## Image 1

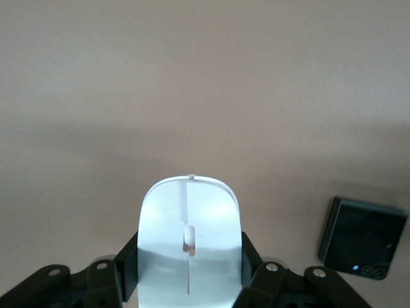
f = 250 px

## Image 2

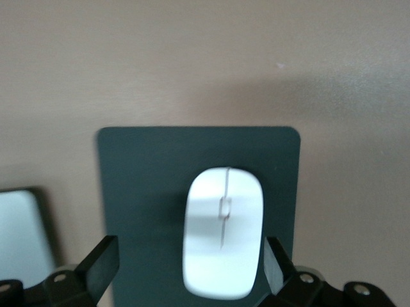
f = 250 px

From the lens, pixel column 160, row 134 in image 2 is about twenty centimetres away.
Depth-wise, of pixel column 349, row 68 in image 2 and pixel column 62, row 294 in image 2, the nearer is pixel column 62, row 294 in image 2.
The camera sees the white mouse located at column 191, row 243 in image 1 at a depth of thirteen centimetres.
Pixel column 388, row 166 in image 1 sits twenty-seven centimetres from the camera.
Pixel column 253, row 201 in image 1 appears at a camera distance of twenty-nine centimetres.
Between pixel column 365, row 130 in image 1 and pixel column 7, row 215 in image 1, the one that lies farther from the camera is pixel column 7, row 215 in image 1.
